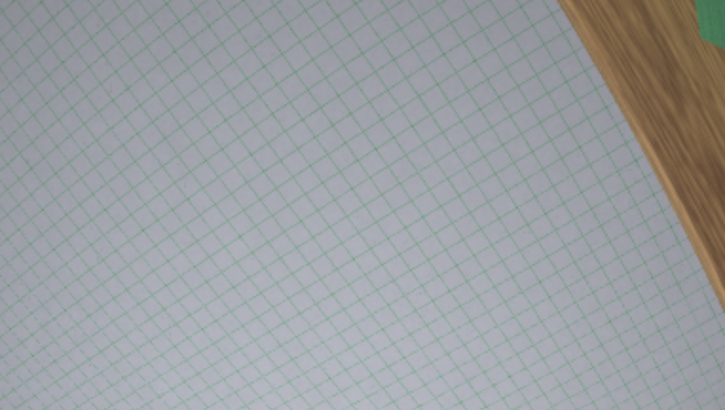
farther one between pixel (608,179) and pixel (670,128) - pixel (608,179)
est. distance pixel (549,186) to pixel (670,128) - 85.2 centimeters
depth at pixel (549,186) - 115.3 centimeters
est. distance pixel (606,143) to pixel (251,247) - 57.3 centimeters
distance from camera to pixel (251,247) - 122.2 centimeters
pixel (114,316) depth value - 128.5 centimeters
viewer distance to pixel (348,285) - 123.4 centimeters
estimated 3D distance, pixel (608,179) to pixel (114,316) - 84.6 centimeters
